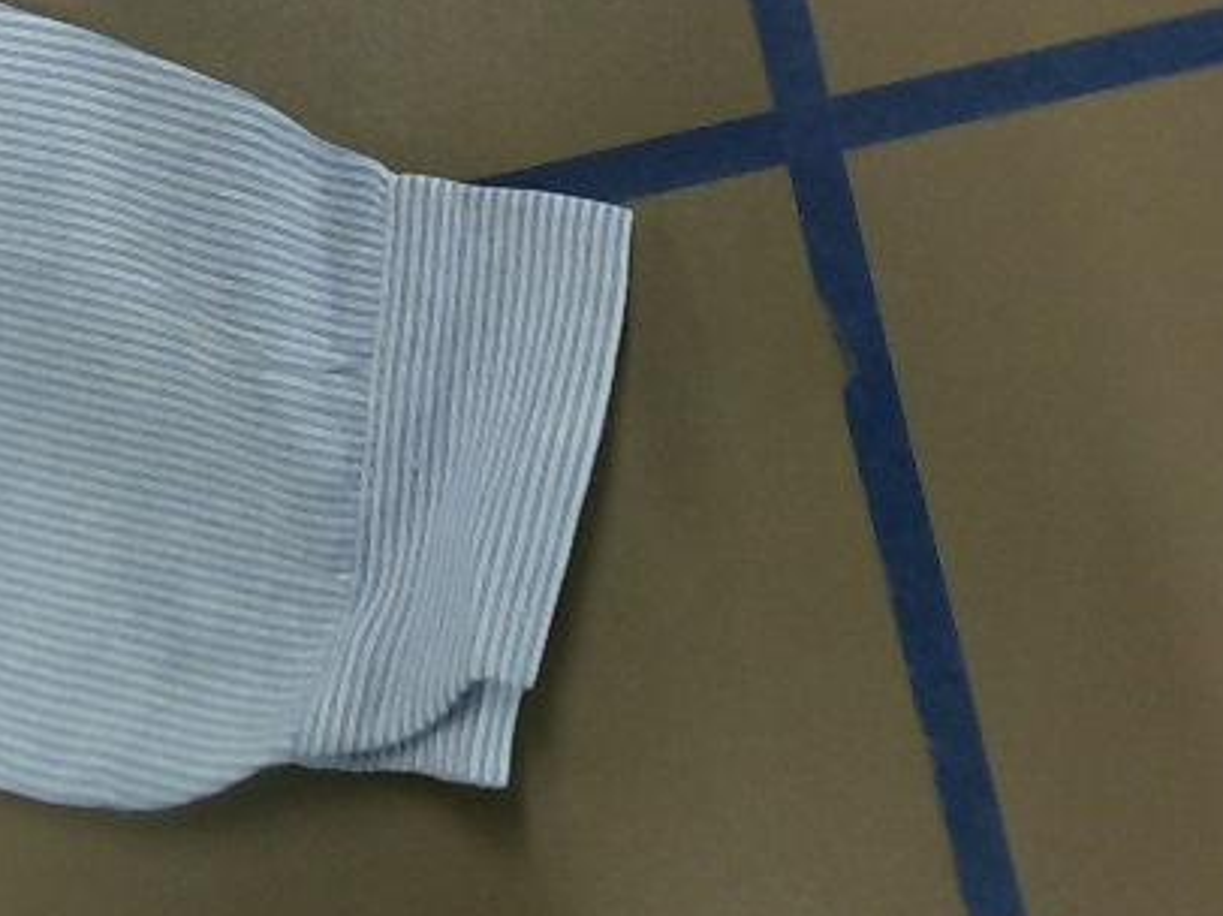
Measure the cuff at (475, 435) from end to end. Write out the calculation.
True size ≈ 10.2 cm
Opposite edges: (419, 773), (516, 191)
Size in pixels = sqrt((516 - 419)^2 + (773 - 191)^2) = 590 px
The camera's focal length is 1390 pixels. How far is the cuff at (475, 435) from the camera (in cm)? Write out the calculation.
Distance from the camera = focal length * true size / size in pixels = 1390 * 10.2 / 590 = 24.0 cm
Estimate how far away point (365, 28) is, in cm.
25.6
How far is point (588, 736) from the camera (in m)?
0.247
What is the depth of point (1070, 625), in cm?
24.2
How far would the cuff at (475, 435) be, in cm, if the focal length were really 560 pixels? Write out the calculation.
Distance from the camera = focal length * true size / size in pixels = 560 * 10.2 / 590 = 9.7 cm
